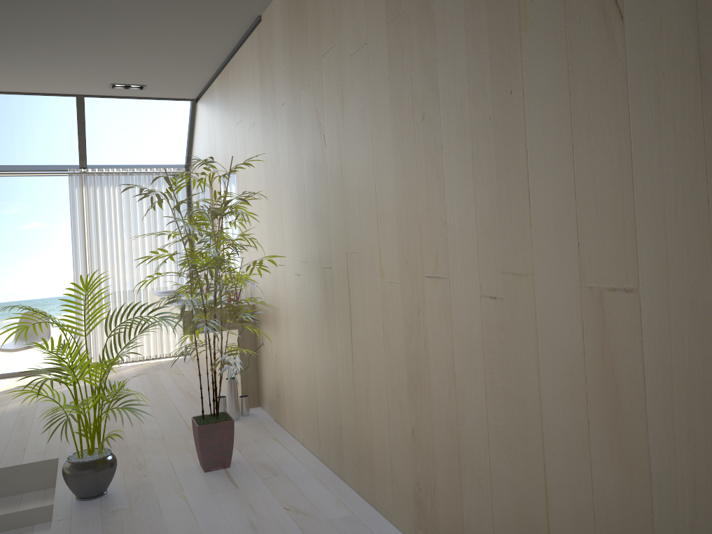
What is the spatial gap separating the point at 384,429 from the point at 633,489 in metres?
1.37

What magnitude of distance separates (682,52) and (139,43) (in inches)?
162

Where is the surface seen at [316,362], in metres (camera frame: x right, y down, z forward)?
(-0.22, 0.54, 3.51)

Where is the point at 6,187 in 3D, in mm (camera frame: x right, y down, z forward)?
(-8629, -1955, 15225)

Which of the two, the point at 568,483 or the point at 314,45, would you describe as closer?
the point at 568,483

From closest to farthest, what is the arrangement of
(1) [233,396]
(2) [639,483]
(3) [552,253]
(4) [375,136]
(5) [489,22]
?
(2) [639,483] → (3) [552,253] → (5) [489,22] → (4) [375,136] → (1) [233,396]

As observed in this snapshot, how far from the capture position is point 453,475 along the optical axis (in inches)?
88.7

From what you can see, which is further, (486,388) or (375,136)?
(375,136)

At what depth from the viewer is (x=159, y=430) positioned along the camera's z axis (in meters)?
4.29

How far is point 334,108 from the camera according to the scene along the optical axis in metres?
3.01

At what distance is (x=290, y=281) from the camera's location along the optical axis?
384 cm

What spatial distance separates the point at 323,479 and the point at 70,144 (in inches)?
591

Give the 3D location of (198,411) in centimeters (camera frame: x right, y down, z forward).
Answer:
(-118, 108, 471)

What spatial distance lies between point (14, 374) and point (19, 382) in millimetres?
319

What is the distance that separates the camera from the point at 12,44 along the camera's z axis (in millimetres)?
4366

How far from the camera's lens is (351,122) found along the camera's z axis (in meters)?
2.85

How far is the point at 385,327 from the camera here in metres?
2.67

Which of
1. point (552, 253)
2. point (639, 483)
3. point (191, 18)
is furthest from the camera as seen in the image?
point (191, 18)

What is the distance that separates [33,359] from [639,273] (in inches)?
661

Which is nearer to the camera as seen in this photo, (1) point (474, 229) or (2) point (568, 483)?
(2) point (568, 483)

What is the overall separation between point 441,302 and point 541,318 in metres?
0.53

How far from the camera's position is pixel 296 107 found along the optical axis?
3530 mm

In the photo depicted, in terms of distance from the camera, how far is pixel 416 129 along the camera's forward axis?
90.8 inches
